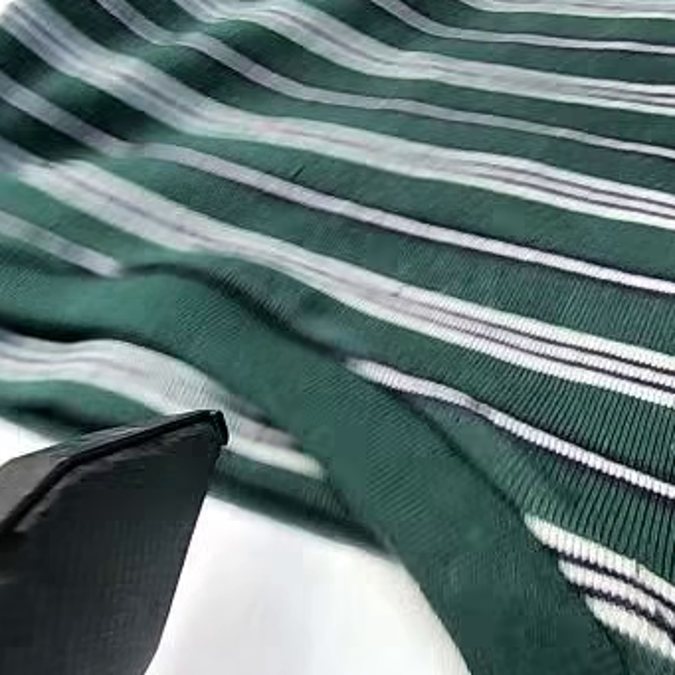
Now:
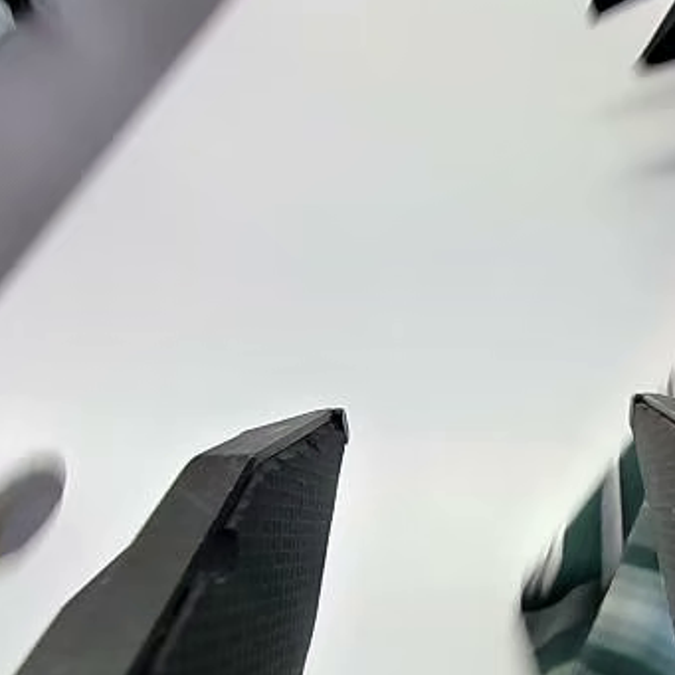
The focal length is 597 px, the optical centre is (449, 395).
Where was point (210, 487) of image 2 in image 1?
on the gripper
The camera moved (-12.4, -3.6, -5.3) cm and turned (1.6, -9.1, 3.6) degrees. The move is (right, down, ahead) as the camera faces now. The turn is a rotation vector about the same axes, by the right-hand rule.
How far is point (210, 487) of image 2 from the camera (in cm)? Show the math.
Same point in image 1: it moves with the camera, so can't triangulate
Depth by eye ≈ 6.9 cm
